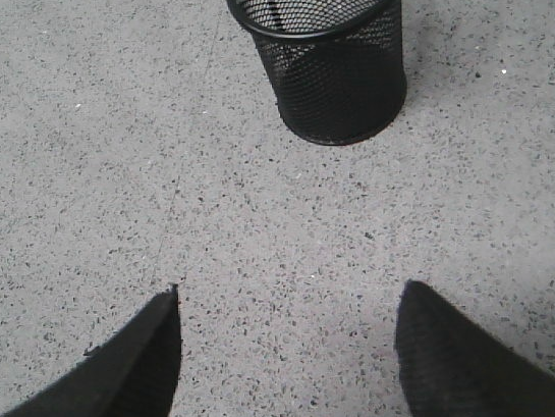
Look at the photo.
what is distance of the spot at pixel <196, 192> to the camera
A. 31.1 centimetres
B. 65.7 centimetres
A. 31.1 centimetres
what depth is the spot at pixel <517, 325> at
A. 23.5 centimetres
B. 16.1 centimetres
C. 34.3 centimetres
A. 23.5 centimetres
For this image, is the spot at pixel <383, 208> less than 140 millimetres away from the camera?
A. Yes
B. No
B. No
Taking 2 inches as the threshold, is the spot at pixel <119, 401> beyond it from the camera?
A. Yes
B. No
A. Yes
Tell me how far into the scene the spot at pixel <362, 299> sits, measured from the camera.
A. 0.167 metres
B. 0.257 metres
B. 0.257 metres
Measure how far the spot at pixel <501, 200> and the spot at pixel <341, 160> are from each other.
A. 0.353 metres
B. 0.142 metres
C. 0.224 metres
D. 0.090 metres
D. 0.090 metres
